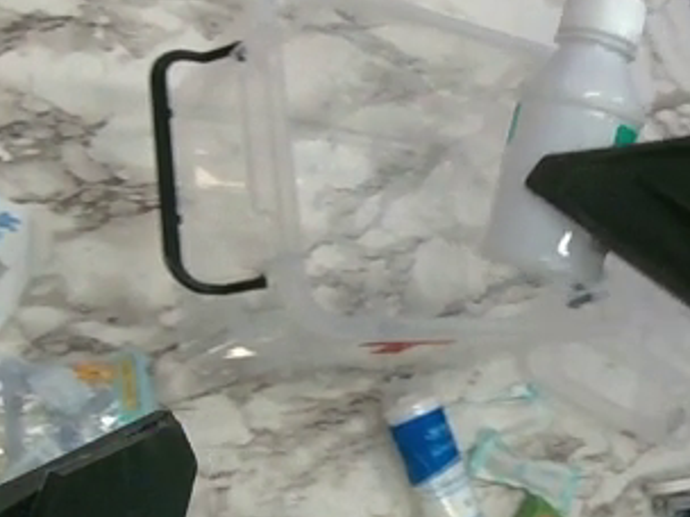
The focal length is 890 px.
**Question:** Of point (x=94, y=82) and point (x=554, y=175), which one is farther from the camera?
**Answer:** point (x=94, y=82)

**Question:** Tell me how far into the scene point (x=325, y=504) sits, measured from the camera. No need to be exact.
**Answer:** 472 millimeters

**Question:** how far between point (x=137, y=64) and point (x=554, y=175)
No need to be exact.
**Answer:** 279 millimeters

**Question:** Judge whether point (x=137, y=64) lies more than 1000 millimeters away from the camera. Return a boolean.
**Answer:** false

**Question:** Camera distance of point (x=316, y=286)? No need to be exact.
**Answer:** 508 millimeters

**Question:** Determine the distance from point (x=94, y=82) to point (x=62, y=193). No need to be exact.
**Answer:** 63 millimeters

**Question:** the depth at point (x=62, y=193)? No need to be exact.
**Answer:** 447 millimeters

